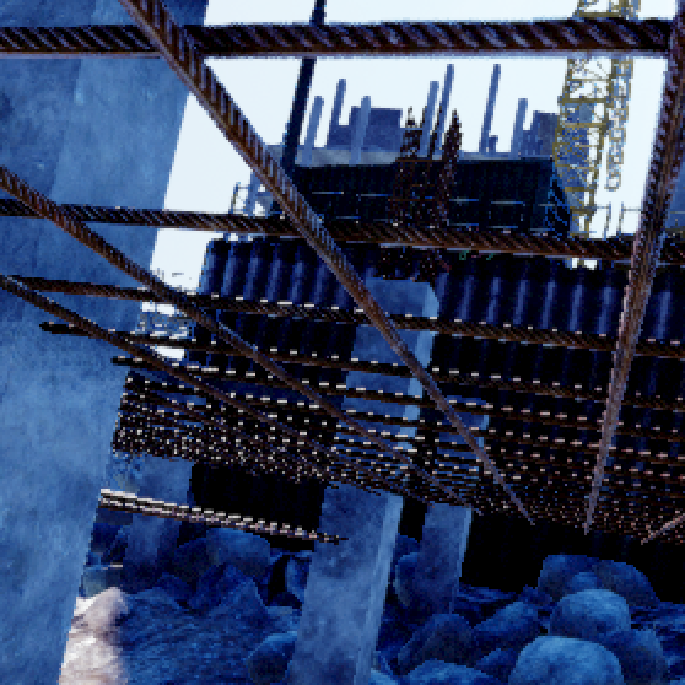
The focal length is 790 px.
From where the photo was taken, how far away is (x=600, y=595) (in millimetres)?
10752

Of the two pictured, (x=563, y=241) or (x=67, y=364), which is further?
(x=67, y=364)

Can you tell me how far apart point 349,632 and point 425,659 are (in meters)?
3.93

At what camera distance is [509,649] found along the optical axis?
32.2ft

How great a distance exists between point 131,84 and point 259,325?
535 inches

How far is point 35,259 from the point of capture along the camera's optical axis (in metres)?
2.49

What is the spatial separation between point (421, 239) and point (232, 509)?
14.8 meters

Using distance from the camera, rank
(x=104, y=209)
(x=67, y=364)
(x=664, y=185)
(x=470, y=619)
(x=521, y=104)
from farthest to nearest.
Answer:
(x=521, y=104) > (x=470, y=619) > (x=67, y=364) > (x=104, y=209) > (x=664, y=185)

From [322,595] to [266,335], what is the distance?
9.72 m

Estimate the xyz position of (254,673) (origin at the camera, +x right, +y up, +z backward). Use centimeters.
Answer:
(-98, -368, -820)

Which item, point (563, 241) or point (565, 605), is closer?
point (563, 241)

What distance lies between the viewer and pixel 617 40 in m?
0.72

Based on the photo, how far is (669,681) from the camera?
968 cm

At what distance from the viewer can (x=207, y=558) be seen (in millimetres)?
13419

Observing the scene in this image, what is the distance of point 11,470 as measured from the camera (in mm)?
2430

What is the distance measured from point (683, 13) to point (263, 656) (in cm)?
849

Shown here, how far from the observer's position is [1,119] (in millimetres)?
2683

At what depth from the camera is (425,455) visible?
386 centimetres

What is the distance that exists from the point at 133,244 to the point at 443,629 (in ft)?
28.2

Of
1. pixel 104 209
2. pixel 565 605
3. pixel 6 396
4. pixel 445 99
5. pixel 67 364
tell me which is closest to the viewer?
pixel 104 209

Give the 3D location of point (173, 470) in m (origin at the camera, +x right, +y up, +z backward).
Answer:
(-2.90, -2.25, -13.23)

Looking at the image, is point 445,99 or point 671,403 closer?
point 671,403

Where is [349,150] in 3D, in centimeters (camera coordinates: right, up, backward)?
(56, 1421, -6394)
